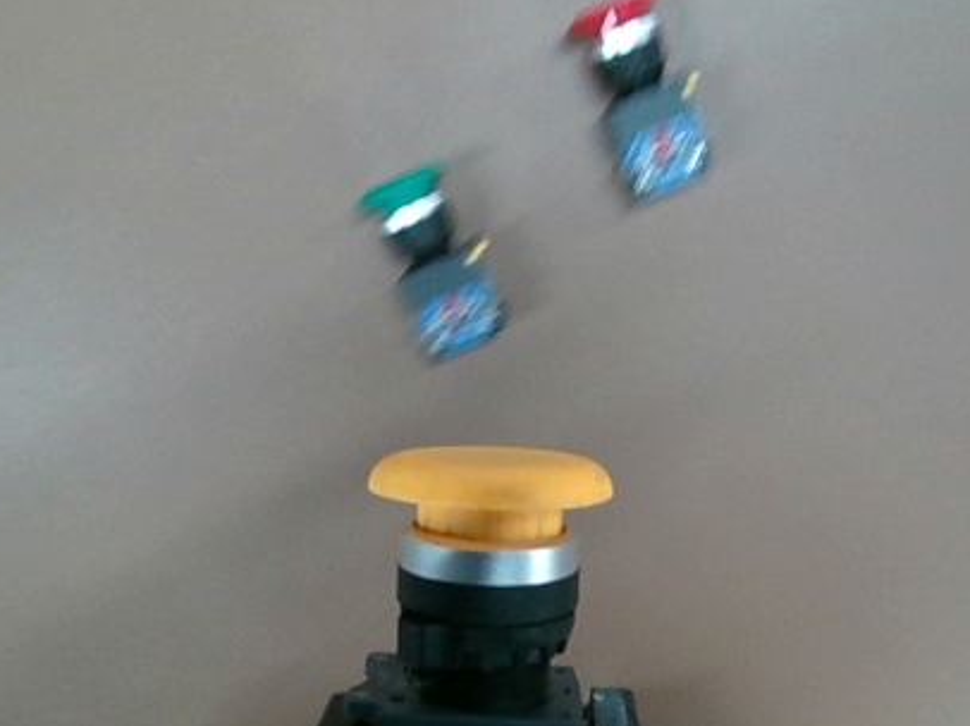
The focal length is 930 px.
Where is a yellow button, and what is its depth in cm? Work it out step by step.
Position in the image: (505, 495)
Opposite edges: (381, 496), (610, 496)
Size in the image = 610 - 381 = 229 px
True size ≈ 4.0 cm
Depth = focal length * true size / size in the image = 930 * 4.0 / 229 = 16.2 cm
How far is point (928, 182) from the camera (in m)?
0.401
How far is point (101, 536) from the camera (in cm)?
45.7
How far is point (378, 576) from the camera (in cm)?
45.9
